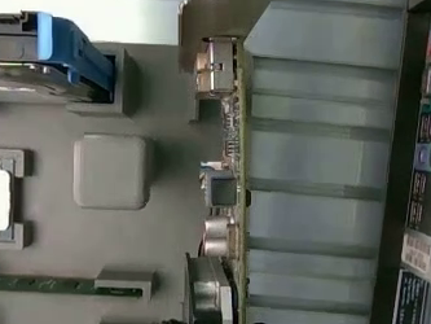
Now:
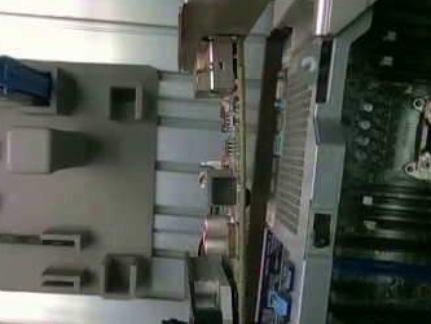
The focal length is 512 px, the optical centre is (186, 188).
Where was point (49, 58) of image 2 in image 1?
[106, 39]
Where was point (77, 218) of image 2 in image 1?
[141, 255]
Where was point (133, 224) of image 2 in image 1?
hidden
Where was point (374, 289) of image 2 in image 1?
out of view
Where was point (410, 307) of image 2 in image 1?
out of view
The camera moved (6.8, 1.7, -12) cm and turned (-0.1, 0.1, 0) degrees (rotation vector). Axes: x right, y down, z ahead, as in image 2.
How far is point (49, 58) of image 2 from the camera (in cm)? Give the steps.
Match in image 1: (106, 39)
Lens distortion: small
With the camera's turn undone = (106, 39) rotated by (0.1, -0.1, 0) degrees = (105, 38)
Disparity in x = 105 - 49 = 56 px
Pixels from centre = 105 - 186 = -81 px
Depth = (focal length * move right - pixels from centre * move ahead) / disparity = (512 * 6.8 - (-81) * (-12)) / 56 = (3481.6 - 972) / 56 = 2509.6 / 56 = 44.8 cm
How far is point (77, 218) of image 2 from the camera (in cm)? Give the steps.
Match in image 1: (141, 255)
Lens distortion: small
With the camera's turn undone = (141, 255) rotated by (0.1, -0.1, 0) degrees = (140, 254)
Disparity in x = 140 - 77 = 63 px
Pixels from centre = 140 - 186 = -46 px
Depth = (focal length * move right - pixels from centre * move ahead) / disparity = (512 * 6.8 - (-46) * (-12)) / 63 = (3481.6 - 552) / 63 = 2929.6 / 63 = 46.5 cm
